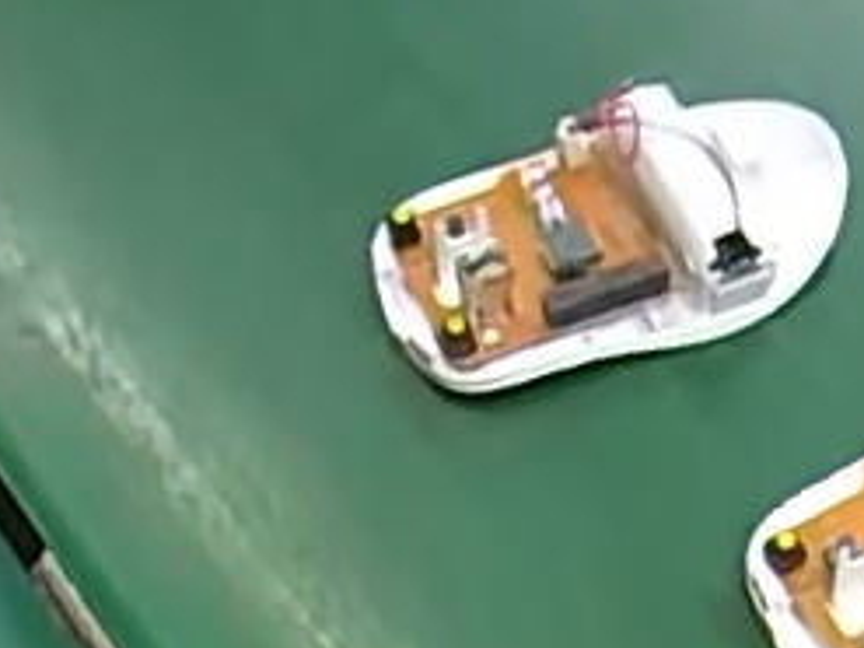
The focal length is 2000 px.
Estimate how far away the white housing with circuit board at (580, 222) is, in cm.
40.8
